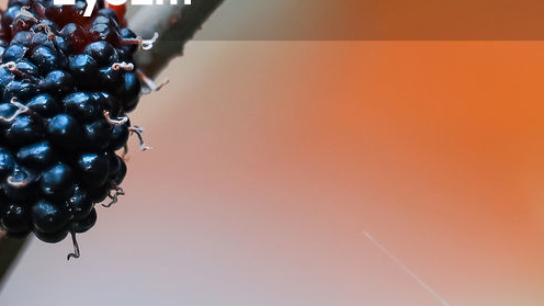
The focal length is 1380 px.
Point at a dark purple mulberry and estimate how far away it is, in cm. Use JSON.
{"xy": [48, 116], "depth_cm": 10.7}
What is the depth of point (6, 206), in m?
0.104
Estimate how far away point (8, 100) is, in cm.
10.8
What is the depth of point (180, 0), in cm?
10.5
